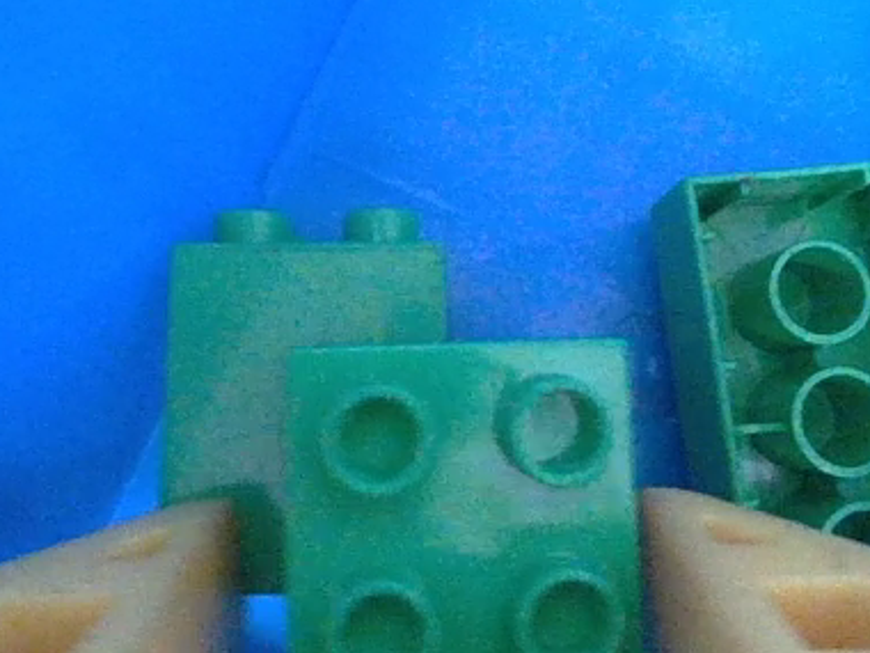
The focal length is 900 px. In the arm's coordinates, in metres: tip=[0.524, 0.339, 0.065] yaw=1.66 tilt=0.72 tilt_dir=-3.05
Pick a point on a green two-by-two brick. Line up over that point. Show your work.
Green two-by-two brick: pixel (461, 452)
Going straight down, the gripper lands at: (436, 539)
Gap right in the image ~ 0.002 m
Gap up in the image ~ 0.009 m
Image right, in the arm's axes = (cos(yaw), sin(yaw)) = (cos(1.66), sin(1.66)) = (-0.089, 0.996)
Image up, in the arm's axes = (-sin(yaw), cos(yaw)) = (-0.996, -0.089)
Move = gap right * image right + gap up * image up = 0.002 * (-0.089, 0.996) + 0.009 * (-0.996, -0.089) = (-0.009, 0.001) m
New position = tip + move = (0.524, 0.339) + (-0.009, 0.001) = (0.515, 0.340) m
Distance to move = sqrt((-0.009)**2 + 0.001**2) = 0.009 m
Lined up before moving (within 0.02 m)? 0.009 < 0.02, so yes
